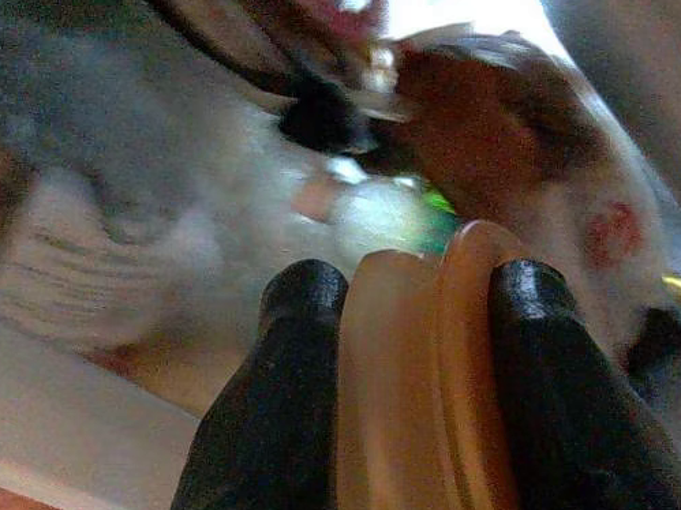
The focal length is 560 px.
Looking through the camera, the spot at (590, 194) is about 13.8 in away.
The distance from the spot at (186, 213) to the spot at (365, 409) is 7.0 in.
Comparing how far the spot at (186, 213) and the spot at (365, 409) are from the camera, the farther is the spot at (186, 213).
The nearer to the camera, of the spot at (310, 432) and the spot at (150, 259), is the spot at (310, 432).
For the spot at (554, 423) versus the spot at (32, 402), the deeper object is the spot at (32, 402).
The 3D distance between the spot at (590, 194) and the spot at (310, 432) comes to 13.3 in.
